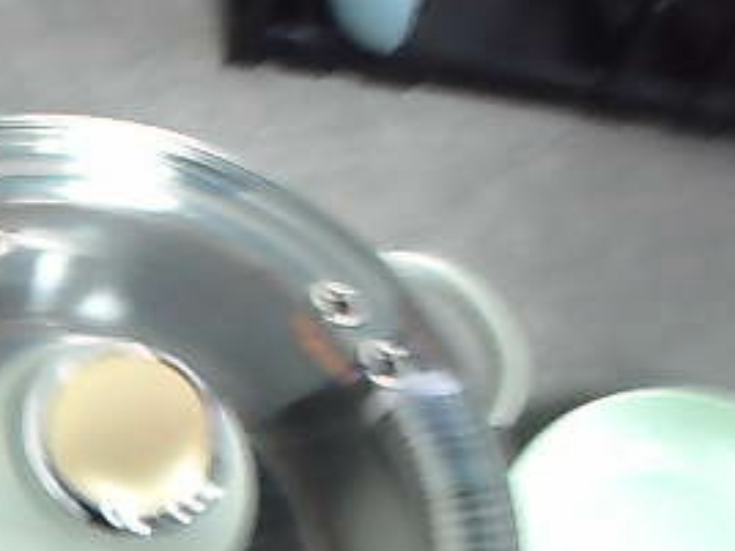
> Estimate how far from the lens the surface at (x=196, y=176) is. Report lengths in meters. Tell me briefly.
The surface at (x=196, y=176) sits 0.372m from the camera.
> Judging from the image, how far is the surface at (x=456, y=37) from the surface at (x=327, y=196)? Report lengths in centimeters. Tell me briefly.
The estimated distance from the surface at (x=327, y=196) to the surface at (x=456, y=37) is 12.4cm.
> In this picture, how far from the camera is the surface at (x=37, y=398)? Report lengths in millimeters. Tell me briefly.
Seen from the camera, the surface at (x=37, y=398) lies at a depth of 269mm.
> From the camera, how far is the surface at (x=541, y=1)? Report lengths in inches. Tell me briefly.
The distance between the lens and the surface at (x=541, y=1) is 26.7in.
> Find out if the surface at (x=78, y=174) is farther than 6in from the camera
Yes
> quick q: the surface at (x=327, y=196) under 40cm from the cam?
No
